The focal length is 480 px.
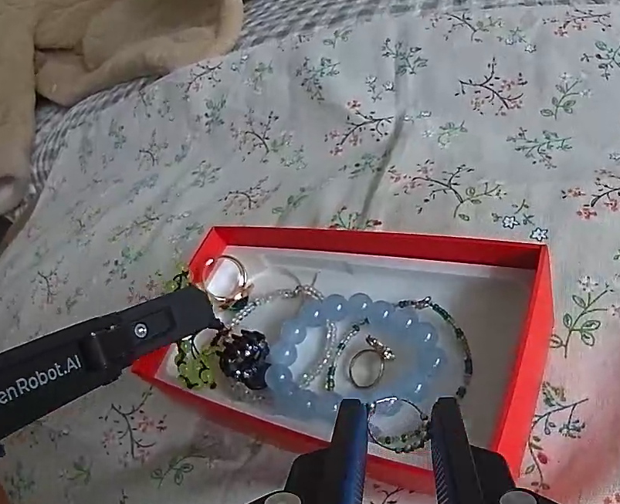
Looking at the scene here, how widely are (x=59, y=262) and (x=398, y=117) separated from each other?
1.118 feet

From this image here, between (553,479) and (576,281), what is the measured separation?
99mm

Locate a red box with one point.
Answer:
(536, 335)

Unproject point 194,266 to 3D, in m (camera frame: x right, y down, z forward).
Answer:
(-0.063, 0.007, 0.254)

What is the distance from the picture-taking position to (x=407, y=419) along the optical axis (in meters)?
0.163

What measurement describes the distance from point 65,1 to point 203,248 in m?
0.886

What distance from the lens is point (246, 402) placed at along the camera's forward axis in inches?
7.80

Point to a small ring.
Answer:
[368, 363]

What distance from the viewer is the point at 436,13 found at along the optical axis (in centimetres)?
38.5

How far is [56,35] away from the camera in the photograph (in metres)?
0.825

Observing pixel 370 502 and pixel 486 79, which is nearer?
pixel 370 502

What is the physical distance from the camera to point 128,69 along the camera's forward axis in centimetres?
61.2

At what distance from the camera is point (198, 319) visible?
19.0 centimetres

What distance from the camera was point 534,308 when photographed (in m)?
0.146

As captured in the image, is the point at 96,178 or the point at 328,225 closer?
the point at 328,225

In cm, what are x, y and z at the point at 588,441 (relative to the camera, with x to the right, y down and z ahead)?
(11.1, 7.6, 15.8)

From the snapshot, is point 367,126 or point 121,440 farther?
point 367,126

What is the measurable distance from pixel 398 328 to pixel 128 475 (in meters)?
0.185

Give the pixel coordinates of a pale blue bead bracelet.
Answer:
(360,324)

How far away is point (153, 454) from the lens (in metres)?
0.251
